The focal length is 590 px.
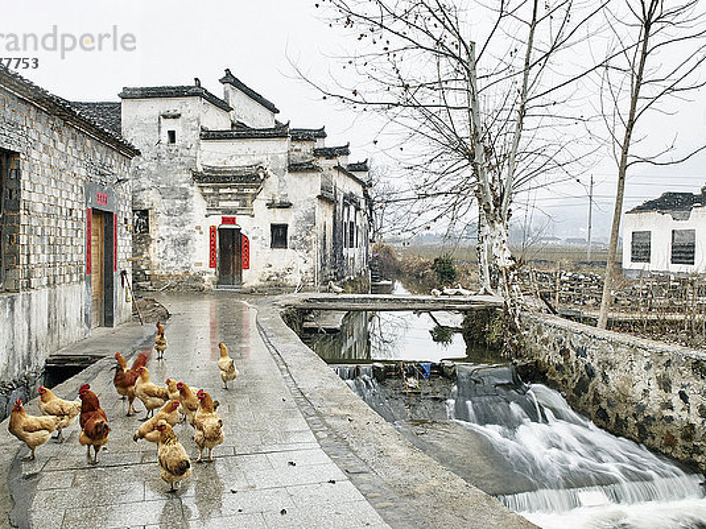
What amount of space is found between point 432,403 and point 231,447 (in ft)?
18.4

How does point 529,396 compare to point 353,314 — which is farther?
point 353,314

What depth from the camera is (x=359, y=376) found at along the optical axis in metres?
10.5

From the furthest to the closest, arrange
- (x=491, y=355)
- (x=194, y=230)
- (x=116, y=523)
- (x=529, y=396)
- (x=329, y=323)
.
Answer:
(x=194, y=230) > (x=329, y=323) > (x=491, y=355) > (x=529, y=396) > (x=116, y=523)

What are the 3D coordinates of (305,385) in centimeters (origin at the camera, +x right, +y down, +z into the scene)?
(-55, 141, 684)

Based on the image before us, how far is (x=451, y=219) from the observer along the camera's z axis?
503 inches

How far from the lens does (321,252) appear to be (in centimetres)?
1976

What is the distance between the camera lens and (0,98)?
6.89 meters

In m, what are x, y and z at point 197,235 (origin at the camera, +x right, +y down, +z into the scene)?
(-5.18, -0.97, 19.45)

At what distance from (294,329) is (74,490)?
1049 cm

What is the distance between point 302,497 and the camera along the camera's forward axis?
12.6 feet

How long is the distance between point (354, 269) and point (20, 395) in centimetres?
2042

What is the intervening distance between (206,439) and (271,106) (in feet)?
74.1

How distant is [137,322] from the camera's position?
40.3ft

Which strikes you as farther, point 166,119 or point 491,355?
point 166,119

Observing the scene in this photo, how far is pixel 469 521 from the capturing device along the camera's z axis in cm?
363

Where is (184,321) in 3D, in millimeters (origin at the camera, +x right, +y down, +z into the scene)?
(-3602, 1210, 12458)

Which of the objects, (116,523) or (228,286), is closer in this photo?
(116,523)

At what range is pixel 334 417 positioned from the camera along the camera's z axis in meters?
5.67

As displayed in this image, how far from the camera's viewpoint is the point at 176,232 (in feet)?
63.9

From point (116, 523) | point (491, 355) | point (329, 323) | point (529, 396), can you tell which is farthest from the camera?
point (329, 323)

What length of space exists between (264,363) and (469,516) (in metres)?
4.78

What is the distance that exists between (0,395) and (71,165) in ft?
13.1
